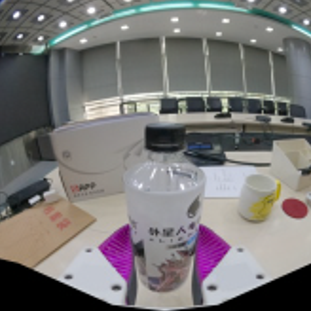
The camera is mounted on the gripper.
Prompt: Depth-wise, how much farther is point column 112, row 103 than the yellow cup at column 260, row 196? No need to be exact. Use a full sentence.
Response: Point column 112, row 103 is farther from the camera than the yellow cup at column 260, row 196 by 4.7m.

Prompt: Is point column 272, row 69 further away from the camera than point column 158, row 226? Answer yes or no.
Response: yes

Prompt: I need to know: is point column 33, row 173 over 5.1m from the camera? Answer yes or no.
Response: no

Prompt: How far off is point column 57, row 247 from the yellow cup at column 260, row 196? No need to be exact. Use a full sentence.
Response: The estimated distance from point column 57, row 247 to the yellow cup at column 260, row 196 is 0.5m.

Prompt: Camera distance of point column 268, row 103? No need to be exact. Use a full sentence.
Response: The distance between the camera and point column 268, row 103 comes out to 4.4m.

Prompt: what is distance of point column 57, row 247 to the camera
No need to be exact. Use a full sentence.
Response: The range from the camera to point column 57, row 247 is 0.3m.

Prompt: Is the gap between the camera and point column 181, row 63 smaller than 7.7m? Answer yes or no.
Response: yes

